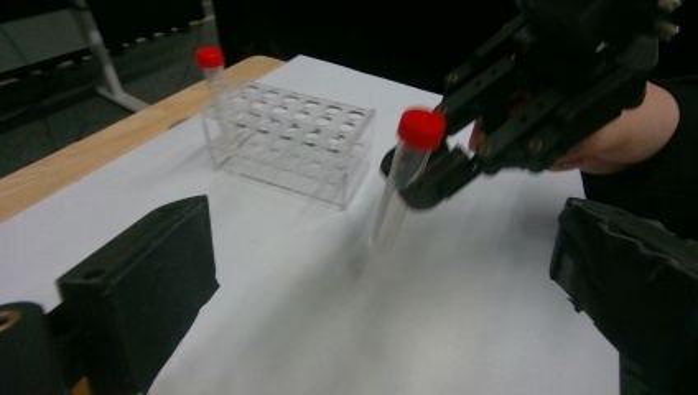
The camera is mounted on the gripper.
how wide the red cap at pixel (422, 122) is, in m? roughly 0.019m
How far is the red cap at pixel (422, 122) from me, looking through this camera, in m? roughly 0.163m
